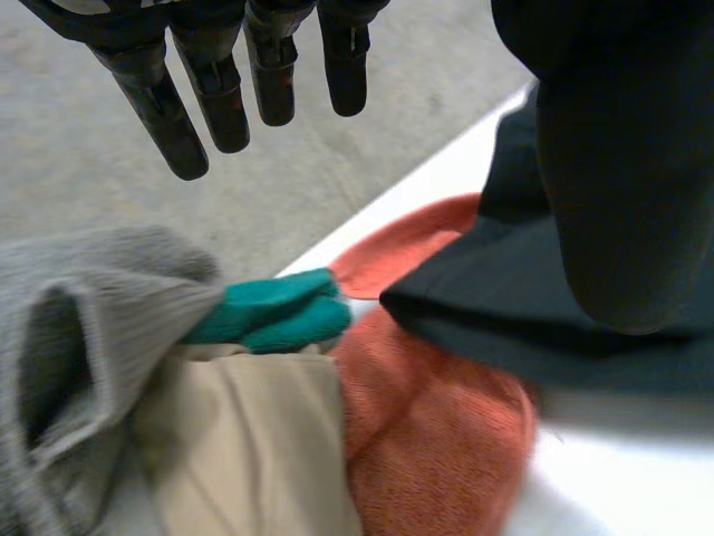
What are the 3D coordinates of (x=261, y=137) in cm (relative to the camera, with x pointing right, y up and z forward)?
(-13.9, 19.3, 63.0)

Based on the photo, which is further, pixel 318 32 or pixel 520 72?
pixel 520 72

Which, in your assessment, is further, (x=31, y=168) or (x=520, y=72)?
(x=520, y=72)

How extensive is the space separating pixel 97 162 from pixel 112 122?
0.054m

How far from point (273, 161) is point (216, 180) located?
8.7 centimetres

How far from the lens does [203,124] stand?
0.593 meters

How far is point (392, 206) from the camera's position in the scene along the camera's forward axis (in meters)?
0.632

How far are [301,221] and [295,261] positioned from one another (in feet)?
0.206

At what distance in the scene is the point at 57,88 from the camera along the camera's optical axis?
1.723 ft

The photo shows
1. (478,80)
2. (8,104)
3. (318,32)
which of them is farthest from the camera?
(478,80)

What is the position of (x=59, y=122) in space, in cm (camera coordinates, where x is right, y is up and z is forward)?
(-36.6, 18.3, 53.2)

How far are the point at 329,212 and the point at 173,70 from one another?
0.942 ft

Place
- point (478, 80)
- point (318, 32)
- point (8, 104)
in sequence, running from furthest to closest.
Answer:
point (478, 80) > point (318, 32) > point (8, 104)

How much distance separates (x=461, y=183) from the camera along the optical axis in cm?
54.5

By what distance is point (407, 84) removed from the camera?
0.705 metres

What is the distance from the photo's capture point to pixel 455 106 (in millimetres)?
747

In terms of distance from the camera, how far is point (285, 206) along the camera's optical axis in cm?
66.1

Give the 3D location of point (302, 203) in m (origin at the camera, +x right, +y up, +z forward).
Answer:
(-0.085, 0.104, 0.671)

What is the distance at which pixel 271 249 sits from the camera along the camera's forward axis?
0.663 m

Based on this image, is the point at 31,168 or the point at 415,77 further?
the point at 415,77

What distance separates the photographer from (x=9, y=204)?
52.6 centimetres

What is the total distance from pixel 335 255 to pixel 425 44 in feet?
1.279

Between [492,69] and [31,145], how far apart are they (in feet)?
2.308
